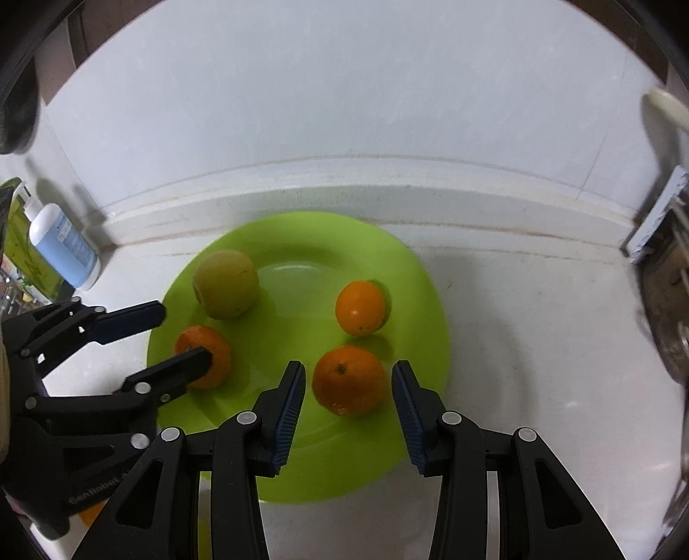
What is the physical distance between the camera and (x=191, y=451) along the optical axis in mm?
61

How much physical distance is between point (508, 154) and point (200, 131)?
0.269 metres

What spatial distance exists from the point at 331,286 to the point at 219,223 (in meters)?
0.146

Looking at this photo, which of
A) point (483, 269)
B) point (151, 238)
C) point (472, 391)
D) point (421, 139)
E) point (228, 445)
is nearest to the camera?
point (228, 445)

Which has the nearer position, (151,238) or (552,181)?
(552,181)

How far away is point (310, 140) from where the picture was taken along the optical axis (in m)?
0.188

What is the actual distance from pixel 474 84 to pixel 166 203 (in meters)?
0.311

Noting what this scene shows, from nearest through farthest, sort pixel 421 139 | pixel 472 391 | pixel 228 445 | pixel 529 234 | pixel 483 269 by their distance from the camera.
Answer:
pixel 228 445
pixel 472 391
pixel 421 139
pixel 483 269
pixel 529 234

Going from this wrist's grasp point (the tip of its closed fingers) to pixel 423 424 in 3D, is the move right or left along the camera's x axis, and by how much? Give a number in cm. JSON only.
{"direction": "right", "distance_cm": 2.2}

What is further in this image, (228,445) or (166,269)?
(166,269)

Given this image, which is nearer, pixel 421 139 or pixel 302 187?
pixel 421 139

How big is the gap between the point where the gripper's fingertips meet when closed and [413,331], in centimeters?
5.7

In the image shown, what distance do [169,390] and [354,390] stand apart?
9.1cm

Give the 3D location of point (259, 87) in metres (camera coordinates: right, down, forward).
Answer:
(-0.066, -0.156, 0.145)

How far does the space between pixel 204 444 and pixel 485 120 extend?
25.9 centimetres

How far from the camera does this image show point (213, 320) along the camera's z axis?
0.190m

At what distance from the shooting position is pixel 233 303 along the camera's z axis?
16.8 centimetres

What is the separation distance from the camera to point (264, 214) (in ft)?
0.782

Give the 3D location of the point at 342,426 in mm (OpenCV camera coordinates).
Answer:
(-3, 76, 143)

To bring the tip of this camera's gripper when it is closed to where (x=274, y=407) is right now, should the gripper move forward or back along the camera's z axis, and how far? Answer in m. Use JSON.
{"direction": "back", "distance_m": 0.044}

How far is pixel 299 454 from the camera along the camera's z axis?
0.134 metres

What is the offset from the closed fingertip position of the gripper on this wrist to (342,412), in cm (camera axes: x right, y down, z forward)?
(-0.4, 2.5, 0.2)

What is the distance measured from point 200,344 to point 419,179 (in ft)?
0.682

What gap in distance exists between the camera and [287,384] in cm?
10.0

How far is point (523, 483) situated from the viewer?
44 millimetres

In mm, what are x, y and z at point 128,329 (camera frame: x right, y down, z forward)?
(-137, 21, 123)

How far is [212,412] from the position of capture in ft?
0.493
